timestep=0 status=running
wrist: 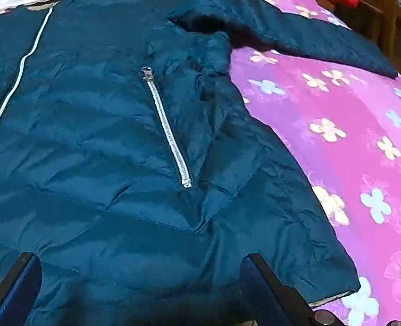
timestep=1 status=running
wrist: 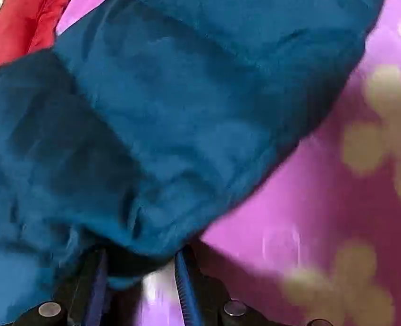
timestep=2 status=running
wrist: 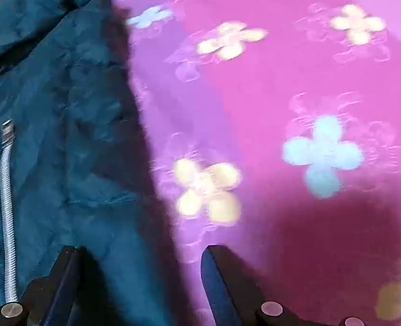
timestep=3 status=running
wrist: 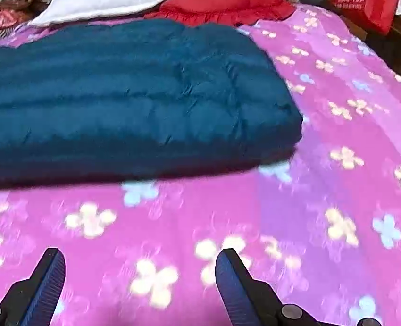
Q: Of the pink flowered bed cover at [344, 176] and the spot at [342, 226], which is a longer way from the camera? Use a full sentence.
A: For the pink flowered bed cover at [344, 176] versus the spot at [342, 226], the deeper object is the pink flowered bed cover at [344, 176].
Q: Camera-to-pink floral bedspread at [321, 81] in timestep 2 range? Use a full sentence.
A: The pink floral bedspread at [321, 81] in timestep 2 has a depth from the camera of 13.9 centimeters.
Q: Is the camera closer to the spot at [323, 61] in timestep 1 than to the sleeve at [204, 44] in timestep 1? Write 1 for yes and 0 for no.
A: 1
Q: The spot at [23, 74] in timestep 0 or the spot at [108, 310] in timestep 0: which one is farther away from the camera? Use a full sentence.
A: In terms of distance to the camera, between the spot at [23, 74] in timestep 0 and the spot at [108, 310] in timestep 0 the larger belongs to the spot at [23, 74] in timestep 0.
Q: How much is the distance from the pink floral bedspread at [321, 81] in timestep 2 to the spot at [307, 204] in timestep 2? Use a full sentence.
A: The segment joining the pink floral bedspread at [321, 81] in timestep 2 and the spot at [307, 204] in timestep 2 has a length of 6.6 centimeters.
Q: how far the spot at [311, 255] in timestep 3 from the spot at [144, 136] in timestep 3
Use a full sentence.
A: The segment joining the spot at [311, 255] in timestep 3 and the spot at [144, 136] in timestep 3 has a length of 17.3 centimeters.
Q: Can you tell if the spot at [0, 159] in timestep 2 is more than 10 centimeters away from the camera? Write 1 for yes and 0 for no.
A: 1
